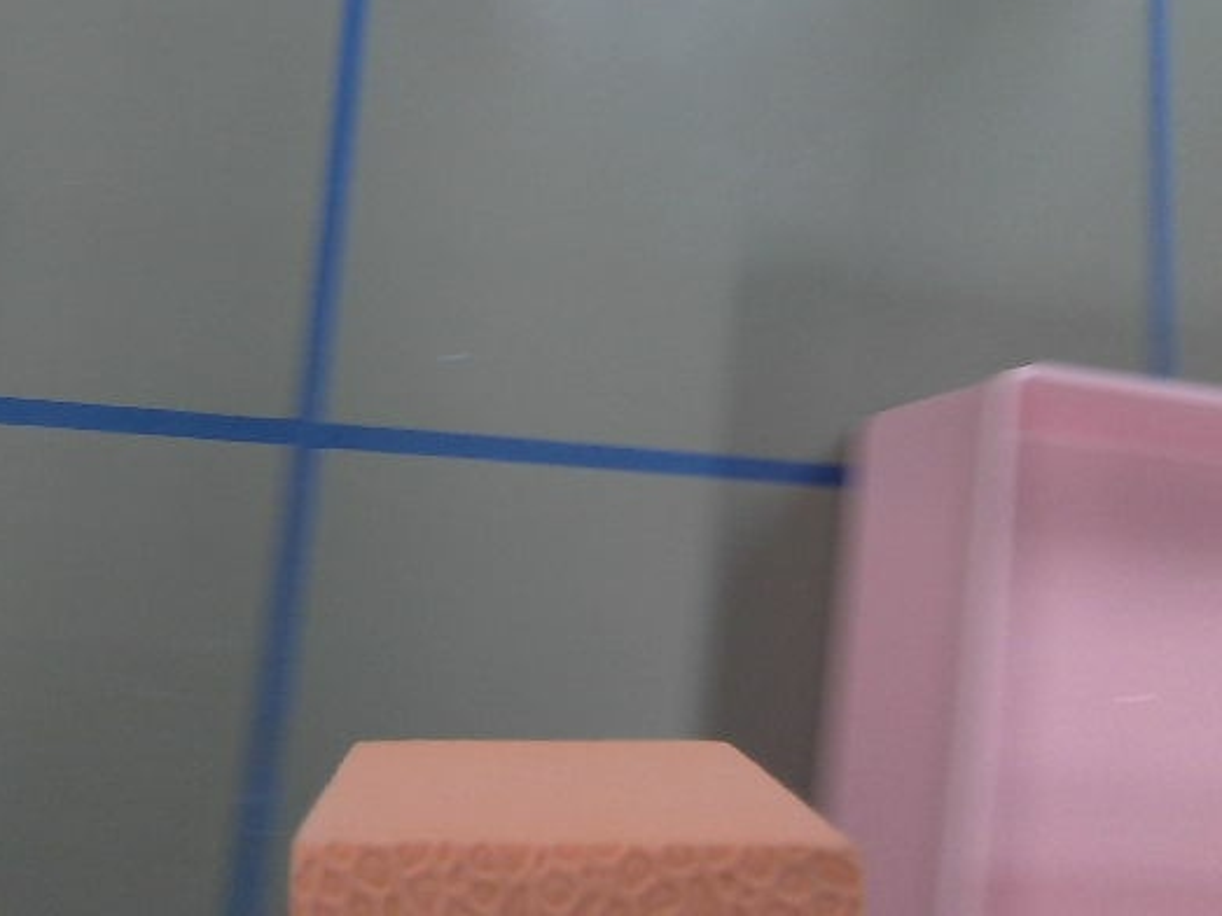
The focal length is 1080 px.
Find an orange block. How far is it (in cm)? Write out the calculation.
Location: (424, 828)
Edges: (302, 828), (830, 828)
Span in the image = 830 - 302 = 528 px
Real span ≈ 6.0 cm
Distance from the camera = focal length × real span / span in the image = 1080 × 6.0 / 528 = 12.3 cm
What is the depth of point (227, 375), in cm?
41.8
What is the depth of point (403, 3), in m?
0.45
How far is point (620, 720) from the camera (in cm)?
43.6
